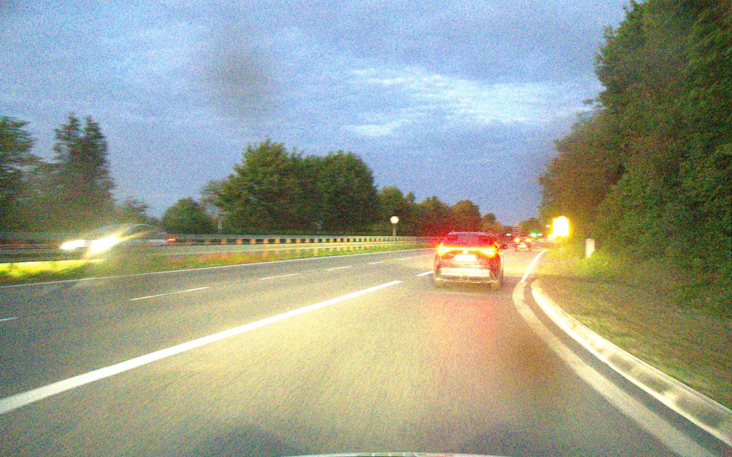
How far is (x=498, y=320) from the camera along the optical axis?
1089 centimetres

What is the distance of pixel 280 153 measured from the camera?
2835 inches

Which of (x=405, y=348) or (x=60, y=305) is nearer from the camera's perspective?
(x=405, y=348)

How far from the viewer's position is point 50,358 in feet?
22.2

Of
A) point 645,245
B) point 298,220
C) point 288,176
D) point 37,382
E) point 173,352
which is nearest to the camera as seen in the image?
point 37,382

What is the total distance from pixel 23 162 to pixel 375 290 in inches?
1779

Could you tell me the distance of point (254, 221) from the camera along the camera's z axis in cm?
6839

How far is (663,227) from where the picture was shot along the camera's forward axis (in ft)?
72.3

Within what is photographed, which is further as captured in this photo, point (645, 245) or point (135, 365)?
point (645, 245)

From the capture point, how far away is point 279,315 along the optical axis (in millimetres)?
10716

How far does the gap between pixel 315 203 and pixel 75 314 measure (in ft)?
222

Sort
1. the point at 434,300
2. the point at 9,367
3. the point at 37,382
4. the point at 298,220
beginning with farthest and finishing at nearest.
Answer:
the point at 298,220 → the point at 434,300 → the point at 9,367 → the point at 37,382

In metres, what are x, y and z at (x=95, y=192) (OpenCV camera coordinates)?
(-22.70, -2.56, 50.44)

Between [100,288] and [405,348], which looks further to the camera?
[100,288]

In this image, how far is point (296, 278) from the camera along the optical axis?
18.3m

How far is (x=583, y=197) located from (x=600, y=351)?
35.0 meters

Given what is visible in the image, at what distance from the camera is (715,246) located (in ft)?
58.5

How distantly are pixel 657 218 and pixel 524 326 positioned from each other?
14.9 metres

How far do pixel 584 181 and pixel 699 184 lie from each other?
23434 mm

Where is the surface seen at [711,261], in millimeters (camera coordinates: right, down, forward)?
(9625, 977, 17429)

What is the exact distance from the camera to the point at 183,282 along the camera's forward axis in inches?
623

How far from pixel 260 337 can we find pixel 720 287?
13270 mm

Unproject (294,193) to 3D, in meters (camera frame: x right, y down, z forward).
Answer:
(-8.82, -3.38, 69.92)
